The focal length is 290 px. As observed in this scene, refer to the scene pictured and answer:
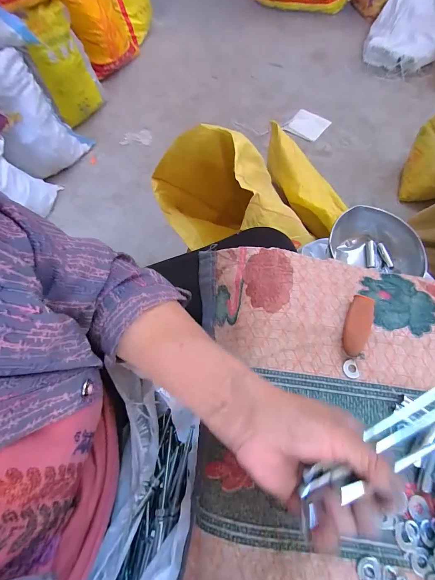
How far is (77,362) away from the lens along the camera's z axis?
0.796ft

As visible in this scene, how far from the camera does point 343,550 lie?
0.25m

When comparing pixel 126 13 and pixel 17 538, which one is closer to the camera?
pixel 17 538

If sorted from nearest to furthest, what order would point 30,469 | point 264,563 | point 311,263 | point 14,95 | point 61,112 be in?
1. point 30,469
2. point 264,563
3. point 311,263
4. point 14,95
5. point 61,112

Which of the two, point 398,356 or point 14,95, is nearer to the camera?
point 398,356

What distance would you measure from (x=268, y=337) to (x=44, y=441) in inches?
8.05

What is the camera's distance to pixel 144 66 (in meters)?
1.17

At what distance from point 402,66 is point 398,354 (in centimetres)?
150.6

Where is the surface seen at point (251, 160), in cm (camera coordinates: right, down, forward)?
(7.8, -27.4, 57.0)

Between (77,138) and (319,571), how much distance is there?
1255 millimetres

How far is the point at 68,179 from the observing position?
3.654 feet

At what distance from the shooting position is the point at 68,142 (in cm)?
98.5

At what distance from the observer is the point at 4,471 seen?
0.657 feet

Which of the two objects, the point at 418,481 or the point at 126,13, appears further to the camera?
the point at 126,13

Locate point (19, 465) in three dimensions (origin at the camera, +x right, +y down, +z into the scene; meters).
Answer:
(-0.122, 0.109, 0.207)

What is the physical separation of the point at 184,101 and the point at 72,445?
4.205 ft

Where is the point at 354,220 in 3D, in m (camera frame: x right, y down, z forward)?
(0.231, -0.117, 0.439)

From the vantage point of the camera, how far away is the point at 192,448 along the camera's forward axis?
0.39 m

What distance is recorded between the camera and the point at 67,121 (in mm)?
1064

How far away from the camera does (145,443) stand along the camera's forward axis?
0.35 metres

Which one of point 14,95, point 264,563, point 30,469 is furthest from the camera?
point 14,95

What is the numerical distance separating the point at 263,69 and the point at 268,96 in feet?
0.57

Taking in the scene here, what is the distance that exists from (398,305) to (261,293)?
160mm
